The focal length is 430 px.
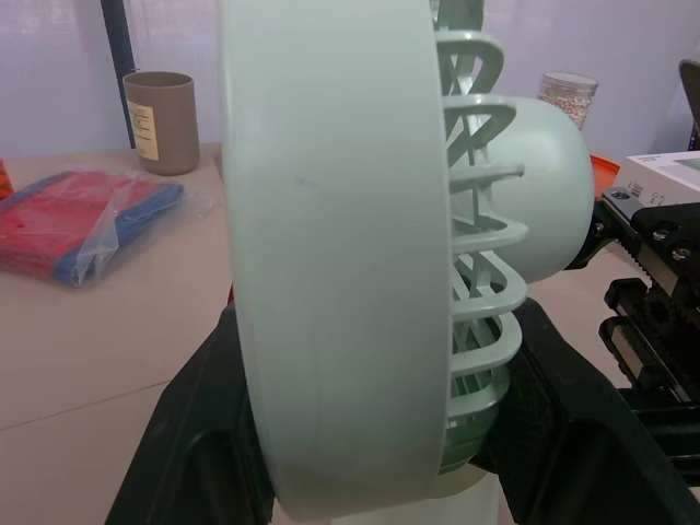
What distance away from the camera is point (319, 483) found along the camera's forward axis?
0.205ft

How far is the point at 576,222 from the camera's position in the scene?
0.315 ft

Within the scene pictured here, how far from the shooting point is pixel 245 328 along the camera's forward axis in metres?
0.060

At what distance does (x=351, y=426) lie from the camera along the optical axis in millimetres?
58

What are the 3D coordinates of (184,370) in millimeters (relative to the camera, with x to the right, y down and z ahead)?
(-27, 18, 70)

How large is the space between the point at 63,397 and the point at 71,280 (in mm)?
101

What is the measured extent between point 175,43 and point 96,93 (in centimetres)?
13.2

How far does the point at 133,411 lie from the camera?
241 mm

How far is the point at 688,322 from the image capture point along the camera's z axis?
0.107 m

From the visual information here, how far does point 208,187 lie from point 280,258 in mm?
450

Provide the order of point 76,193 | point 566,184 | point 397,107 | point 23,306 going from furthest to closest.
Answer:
point 76,193 > point 23,306 > point 566,184 > point 397,107

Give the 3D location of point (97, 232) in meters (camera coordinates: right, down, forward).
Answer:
(-0.190, -0.020, 0.321)

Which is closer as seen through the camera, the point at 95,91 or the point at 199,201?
the point at 199,201

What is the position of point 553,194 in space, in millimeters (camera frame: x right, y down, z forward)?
(45, -14, 94)

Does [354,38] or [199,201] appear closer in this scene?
[354,38]

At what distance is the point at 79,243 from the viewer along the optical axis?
0.318m

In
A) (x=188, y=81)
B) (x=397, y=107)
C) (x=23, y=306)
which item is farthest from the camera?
(x=188, y=81)

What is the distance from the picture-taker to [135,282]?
33.3 centimetres

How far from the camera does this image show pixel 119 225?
0.343 meters

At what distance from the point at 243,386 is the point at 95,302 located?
0.978 feet

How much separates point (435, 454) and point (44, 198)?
41.8 cm

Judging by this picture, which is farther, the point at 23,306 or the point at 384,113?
the point at 23,306

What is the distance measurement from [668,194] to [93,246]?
504 mm
